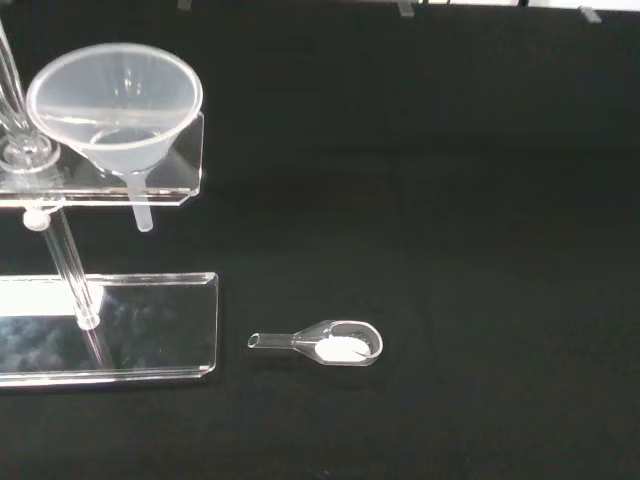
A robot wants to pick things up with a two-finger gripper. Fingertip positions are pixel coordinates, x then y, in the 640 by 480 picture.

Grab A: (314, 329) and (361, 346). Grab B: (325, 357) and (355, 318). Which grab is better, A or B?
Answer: B

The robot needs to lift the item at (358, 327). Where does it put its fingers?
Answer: [[332, 358], [343, 317]]

